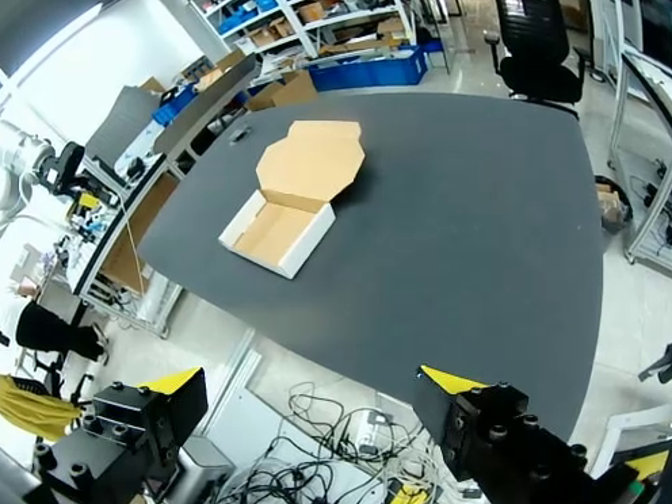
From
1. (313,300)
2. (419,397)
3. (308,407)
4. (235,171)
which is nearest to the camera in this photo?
(419,397)

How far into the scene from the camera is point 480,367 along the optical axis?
0.30 m

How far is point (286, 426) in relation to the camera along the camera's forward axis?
963 mm

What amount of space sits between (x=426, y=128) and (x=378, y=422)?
97.0 centimetres

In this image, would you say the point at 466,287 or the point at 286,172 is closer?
the point at 466,287

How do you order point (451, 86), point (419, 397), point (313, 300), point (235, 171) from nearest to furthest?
point (419, 397) → point (313, 300) → point (235, 171) → point (451, 86)

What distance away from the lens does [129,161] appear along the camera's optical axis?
2004 mm

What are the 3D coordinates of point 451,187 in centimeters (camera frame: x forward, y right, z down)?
(45.9, 20.2, -11.4)

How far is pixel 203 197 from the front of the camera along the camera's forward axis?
774 millimetres

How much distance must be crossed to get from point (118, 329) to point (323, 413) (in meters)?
2.09

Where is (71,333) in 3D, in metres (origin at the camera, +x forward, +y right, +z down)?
(1.489, -2.143, 0.621)

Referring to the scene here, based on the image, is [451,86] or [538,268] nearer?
[538,268]

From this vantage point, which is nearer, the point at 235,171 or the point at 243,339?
the point at 235,171

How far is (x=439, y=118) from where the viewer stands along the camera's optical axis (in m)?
0.58

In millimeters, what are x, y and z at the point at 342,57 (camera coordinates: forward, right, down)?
(2354, 100, -1932)

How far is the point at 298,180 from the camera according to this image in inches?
21.46

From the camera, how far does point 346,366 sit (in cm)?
36.2

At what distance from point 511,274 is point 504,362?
0.12 m

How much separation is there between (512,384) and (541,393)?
4.3 cm

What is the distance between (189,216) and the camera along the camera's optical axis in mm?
754

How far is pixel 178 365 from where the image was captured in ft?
4.77

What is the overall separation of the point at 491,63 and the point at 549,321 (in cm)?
290.6

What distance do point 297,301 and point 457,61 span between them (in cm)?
297.4
